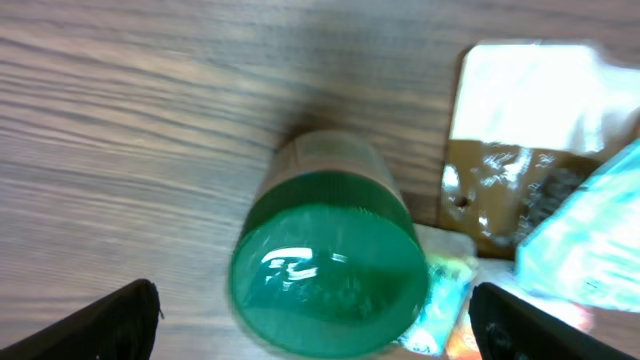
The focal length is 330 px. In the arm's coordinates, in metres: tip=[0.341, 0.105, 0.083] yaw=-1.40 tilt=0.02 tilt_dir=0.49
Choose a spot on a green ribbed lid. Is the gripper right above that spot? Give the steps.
Green ribbed lid: at (330, 279)
Going straight down, the gripper lands at: (316, 278)
Gap right in the image: about 0.005 m
Gap up in the image: about -0.001 m
Image right, in the arm's axes = (cos(yaw), sin(yaw)) = (cos(-1.40), sin(-1.40)) = (0.170, -0.985)
Image up, in the arm's axes = (-sin(yaw), cos(yaw)) = (0.985, 0.170)
Move = gap right * image right + gap up * image up = 0.005 * (0.170, -0.985) + (-0.001) * (0.985, 0.170) = (0.000, -0.005) m
New position = tip + move = (0.341, 0.105) + (0.000, -0.005) = (0.341, 0.100) m
Distance to move = sqrt(0.000^2 + (-0.005)^2) = 0.005 m
Lined up (within 0.02 m)? 0.005 < 0.02, so yes
